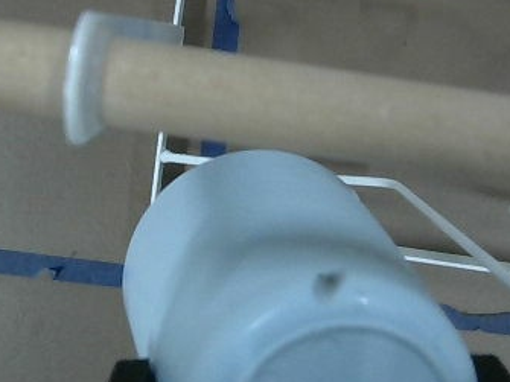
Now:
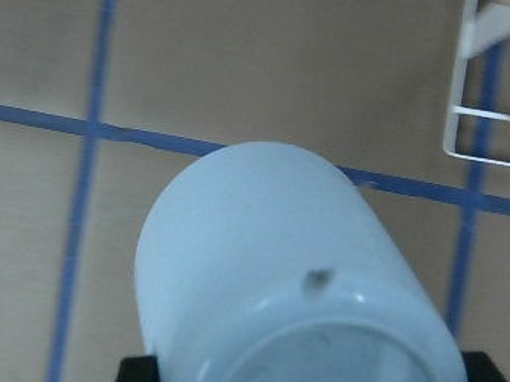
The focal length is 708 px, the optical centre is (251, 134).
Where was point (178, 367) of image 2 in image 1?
moved
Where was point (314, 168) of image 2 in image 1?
moved
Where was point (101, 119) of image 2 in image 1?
out of view
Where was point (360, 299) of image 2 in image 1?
moved
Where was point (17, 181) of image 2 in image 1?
out of view
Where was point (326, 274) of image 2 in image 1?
moved
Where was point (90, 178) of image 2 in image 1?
out of view
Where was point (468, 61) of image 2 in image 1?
hidden
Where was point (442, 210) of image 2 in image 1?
hidden
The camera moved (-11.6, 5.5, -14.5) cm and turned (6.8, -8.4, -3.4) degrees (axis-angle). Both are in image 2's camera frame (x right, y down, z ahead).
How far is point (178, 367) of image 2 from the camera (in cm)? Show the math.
In image 1: it moved, so can't triangulate
Estimated depth ≈ 12.9 cm
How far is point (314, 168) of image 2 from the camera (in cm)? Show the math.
In image 1: it moved, so can't triangulate
Estimated depth ≈ 17.7 cm
